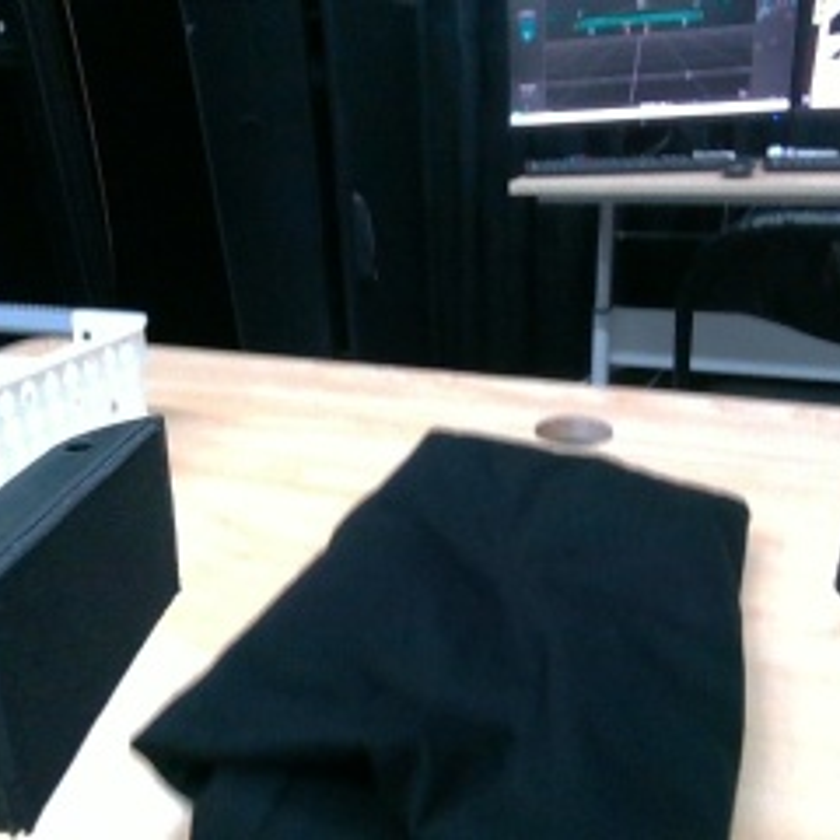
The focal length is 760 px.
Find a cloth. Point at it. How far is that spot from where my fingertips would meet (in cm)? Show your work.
Where the fingertips would meet: pixel (489, 463), depth ≈ 11.2 cm
Cloth: pixel (477, 687), depth ≈ 23.8 cm
Ahead = object depth - fingertip depth = 23.8 - 11.2 = 12.6 cm
Right of the fingertips ≈ 0.6 cm
Down from the fingertips ≈ 7.8 cm
Total distance = √(ahead² + right² + down²) = √(12.6² + 0.6² + 7.8²) = 14.8 cm
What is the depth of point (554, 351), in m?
2.310
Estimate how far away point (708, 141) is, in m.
1.727
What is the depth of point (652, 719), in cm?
21.5
